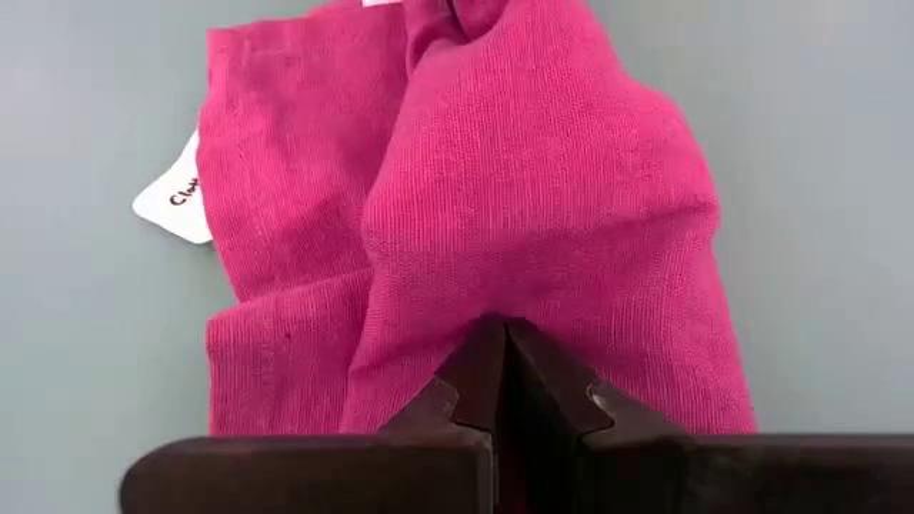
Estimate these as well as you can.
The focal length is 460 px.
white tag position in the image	column 177, row 196
